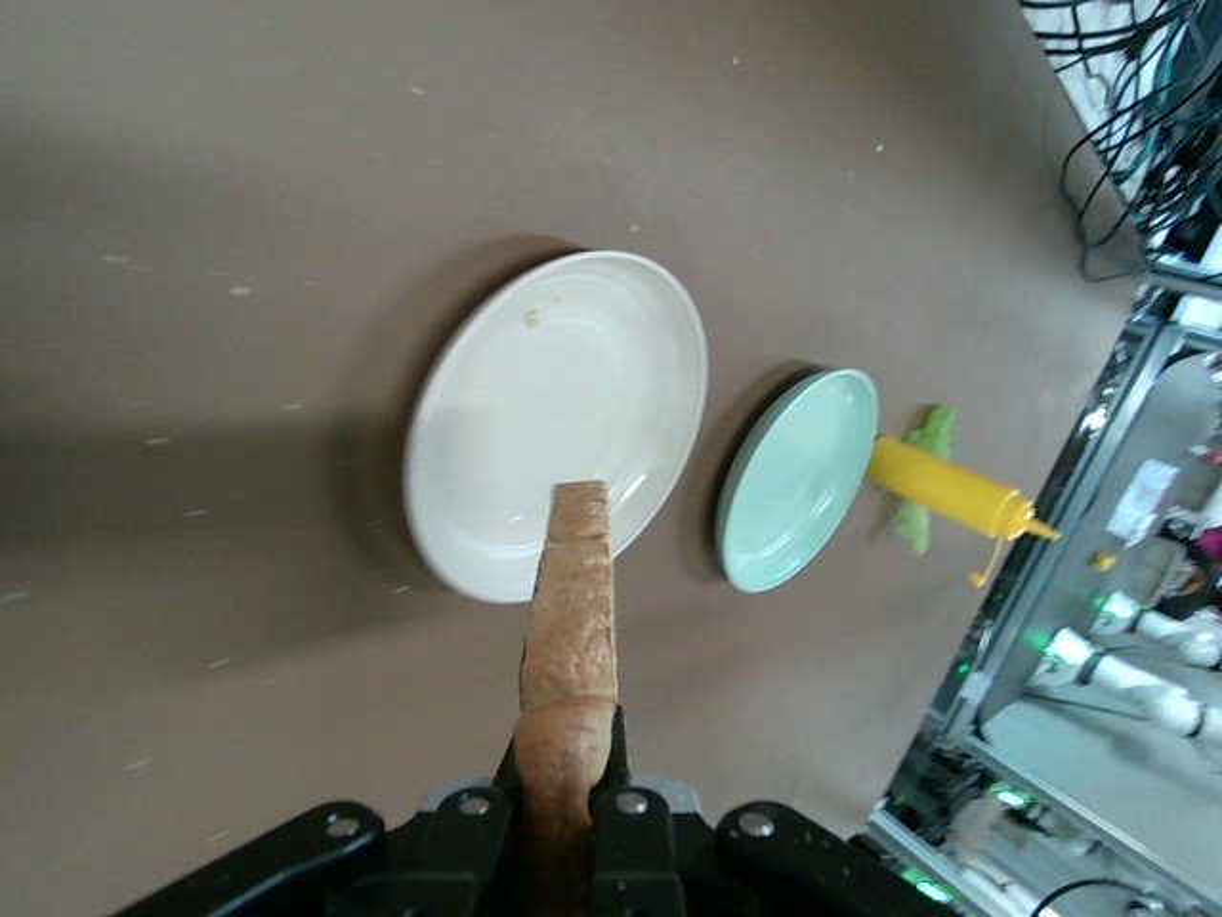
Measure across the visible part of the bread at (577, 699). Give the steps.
Physical size ≈ 1.8 cm
Edge pixels: (519, 694), (615, 703)
Size in the image = √((615 - 519)² + (703 - 694)²) = 96 px
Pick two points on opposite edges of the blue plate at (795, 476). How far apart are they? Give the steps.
Physical size ≈ 19.6 cm
Edge pixels: (739, 587), (848, 370)
Size in the image = √((848 - 739)² + (587 - 370)²) = 243 px
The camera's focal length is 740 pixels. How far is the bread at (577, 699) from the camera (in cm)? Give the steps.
Depth = focal length × physical size / size in the image = 740 × 1.8 / 96 = 13.9 cm
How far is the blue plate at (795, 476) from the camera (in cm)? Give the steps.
Depth = focal length × physical size / size in the image = 740 × 19.6 / 243 = 59.7 cm
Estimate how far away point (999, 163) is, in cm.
65.8
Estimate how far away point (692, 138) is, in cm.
39.2
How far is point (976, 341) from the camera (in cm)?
80.4
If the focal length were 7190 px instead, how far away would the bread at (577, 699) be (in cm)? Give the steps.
Depth = focal length × physical size / size in the image = 7190 × 1.8 / 96 = 134.8 cm
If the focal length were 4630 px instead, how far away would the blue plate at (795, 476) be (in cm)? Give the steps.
Depth = focal length × physical size / size in the image = 4630 × 19.6 / 243 = 373.4 cm
